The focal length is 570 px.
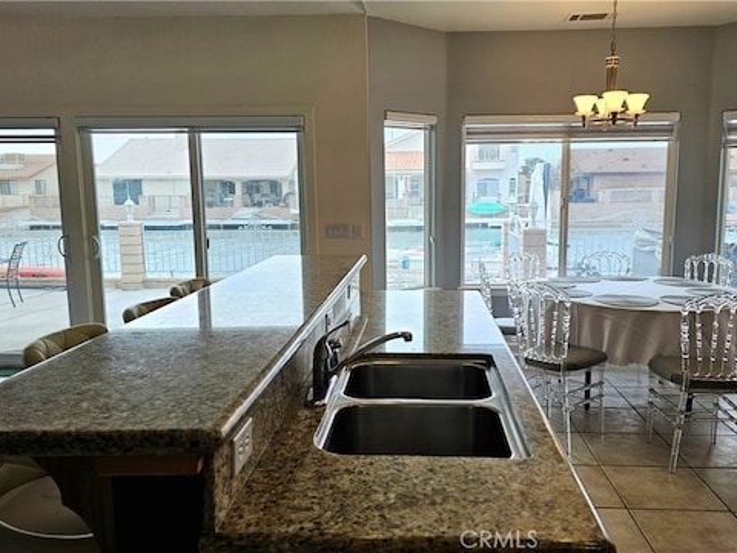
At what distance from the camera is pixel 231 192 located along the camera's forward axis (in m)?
4.77

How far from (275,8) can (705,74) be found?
145 inches

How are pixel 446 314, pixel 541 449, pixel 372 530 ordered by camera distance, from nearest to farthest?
pixel 372 530 < pixel 541 449 < pixel 446 314

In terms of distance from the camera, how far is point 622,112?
367 centimetres

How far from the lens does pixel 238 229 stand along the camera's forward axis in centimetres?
481

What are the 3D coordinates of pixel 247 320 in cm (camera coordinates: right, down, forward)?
(-32, 12, 152)

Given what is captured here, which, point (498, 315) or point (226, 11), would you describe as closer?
point (226, 11)

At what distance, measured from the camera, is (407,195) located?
16.6ft

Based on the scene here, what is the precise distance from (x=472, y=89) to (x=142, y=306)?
3.53 meters

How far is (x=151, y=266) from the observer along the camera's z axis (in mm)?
4915

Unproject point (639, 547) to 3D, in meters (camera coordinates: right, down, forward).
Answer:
(1.10, 1.10, 2.29)

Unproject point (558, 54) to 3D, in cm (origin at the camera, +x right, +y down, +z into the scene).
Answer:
(166, -194, 498)

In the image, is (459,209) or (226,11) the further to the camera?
(459,209)

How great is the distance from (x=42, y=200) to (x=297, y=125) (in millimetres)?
2263

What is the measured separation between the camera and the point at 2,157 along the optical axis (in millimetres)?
4831

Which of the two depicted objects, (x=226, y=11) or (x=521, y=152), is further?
(x=521, y=152)

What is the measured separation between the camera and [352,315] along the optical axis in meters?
2.61

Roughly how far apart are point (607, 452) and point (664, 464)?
0.29m

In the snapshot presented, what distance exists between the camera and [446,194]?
5.22m

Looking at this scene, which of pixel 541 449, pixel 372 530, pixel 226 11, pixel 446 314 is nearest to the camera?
pixel 372 530

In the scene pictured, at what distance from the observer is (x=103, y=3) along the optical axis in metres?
4.15

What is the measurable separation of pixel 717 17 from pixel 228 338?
16.6 feet

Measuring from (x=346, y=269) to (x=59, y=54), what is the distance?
11.7ft
